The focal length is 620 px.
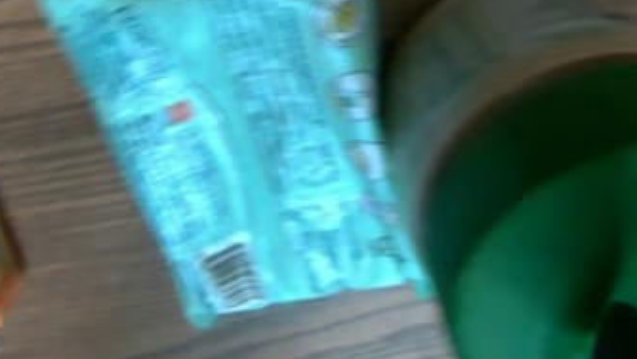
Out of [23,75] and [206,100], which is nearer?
[206,100]

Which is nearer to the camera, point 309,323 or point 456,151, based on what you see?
point 456,151

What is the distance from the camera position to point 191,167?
15.6 cm

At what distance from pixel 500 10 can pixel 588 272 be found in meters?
0.061

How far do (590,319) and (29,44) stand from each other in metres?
0.146

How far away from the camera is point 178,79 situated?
14.1 cm

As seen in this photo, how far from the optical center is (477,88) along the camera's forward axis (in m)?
0.114

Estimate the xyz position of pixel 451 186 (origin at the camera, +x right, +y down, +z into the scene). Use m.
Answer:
(0.022, 0.001, 0.107)

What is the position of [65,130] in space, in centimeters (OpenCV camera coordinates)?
(-7.3, -1.4, 17.4)

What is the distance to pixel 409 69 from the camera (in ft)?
0.476

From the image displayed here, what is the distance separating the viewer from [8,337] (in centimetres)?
22.0

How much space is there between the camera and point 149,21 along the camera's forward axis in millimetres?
130

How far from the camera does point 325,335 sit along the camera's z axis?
22.1 cm

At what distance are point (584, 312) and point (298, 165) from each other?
75 millimetres

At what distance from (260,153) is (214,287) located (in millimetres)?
50

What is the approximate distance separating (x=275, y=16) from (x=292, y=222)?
61 mm

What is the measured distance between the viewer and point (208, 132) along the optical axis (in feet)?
0.493

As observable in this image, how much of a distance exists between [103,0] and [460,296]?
9.3 cm

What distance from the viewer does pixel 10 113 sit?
0.171 metres

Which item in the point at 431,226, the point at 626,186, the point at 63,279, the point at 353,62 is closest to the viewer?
the point at 626,186

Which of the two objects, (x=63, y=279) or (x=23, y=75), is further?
(x=63, y=279)

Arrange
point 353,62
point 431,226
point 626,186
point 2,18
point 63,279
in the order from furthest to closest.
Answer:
point 63,279 > point 2,18 > point 353,62 > point 431,226 > point 626,186

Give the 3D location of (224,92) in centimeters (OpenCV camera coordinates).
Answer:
(-2.2, -2.0, 14.3)
